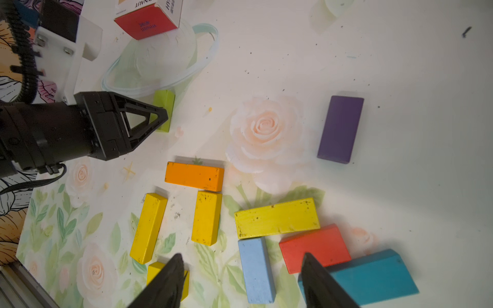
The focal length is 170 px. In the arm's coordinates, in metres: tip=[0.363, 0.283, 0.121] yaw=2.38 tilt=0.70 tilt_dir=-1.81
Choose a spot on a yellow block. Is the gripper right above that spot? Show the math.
Yellow block: at (275, 217)
Spot straight below the gripper: (278, 222)
Gap right in the picture ≈ -0.003 m
Gap up in the picture ≈ 0.005 m
Picture right, in the arm's axes = (cos(yaw), sin(yaw)) = (cos(2.38), sin(2.38)) = (-0.724, 0.690)
Picture up, in the arm's axes = (-sin(yaw), cos(yaw)) = (-0.690, -0.724)
Move = gap right × picture right + gap up × picture up = -0.003 × (-0.724, 0.690) + 0.005 × (-0.690, -0.724) = (-0.001, -0.006) m
New position = tip + move = (0.363, 0.283) + (-0.001, -0.006) = (0.362, 0.277) m
Distance to move = √((-0.001)² + (-0.006)²) = 0.006 m
Lined up (within 0.02 m)? 0.006 < 0.02, so yes
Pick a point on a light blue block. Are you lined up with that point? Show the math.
Light blue block: at (256, 269)
Spot straight below the gripper: (278, 222)
Gap right in the picture ≈ -0.024 m
Gap up in the picture ≈ -0.047 m
Picture right, in the arm's axes = (cos(yaw), sin(yaw)) = (cos(2.38), sin(2.38)) = (-0.724, 0.690)
Picture up, in the arm's axes = (-sin(yaw), cos(yaw)) = (-0.690, -0.724)
Move = gap right × picture right + gap up × picture up = -0.024 × (-0.724, 0.690) + (-0.047) × (-0.690, -0.724) = (0.050, 0.017) m
New position = tip + move = (0.363, 0.283) + (0.050, 0.017) = (0.413, 0.300) m
Distance to move = √(0.050² + 0.017²) = 0.053 m
Lined up (within 0.02 m)? 0.053 ≥ 0.02, so no
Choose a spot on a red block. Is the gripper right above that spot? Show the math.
Red block: at (315, 247)
Spot straight below the gripper: (278, 222)
Gap right in the picture ≈ 0.035 m
Gap up in the picture ≈ -0.019 m
Picture right, in the arm's axes = (cos(yaw), sin(yaw)) = (cos(2.38), sin(2.38)) = (-0.724, 0.690)
Picture up, in the arm's axes = (-sin(yaw), cos(yaw)) = (-0.690, -0.724)
Move = gap right × picture right + gap up × picture up = 0.035 × (-0.724, 0.690) + (-0.019) × (-0.690, -0.724) = (-0.012, 0.038) m
New position = tip + move = (0.363, 0.283) + (-0.012, 0.038) = (0.351, 0.321) m
Distance to move = √((-0.012)² + 0.038²) = 0.040 m
Lined up (within 0.02 m)? 0.040 ≥ 0.02, so no
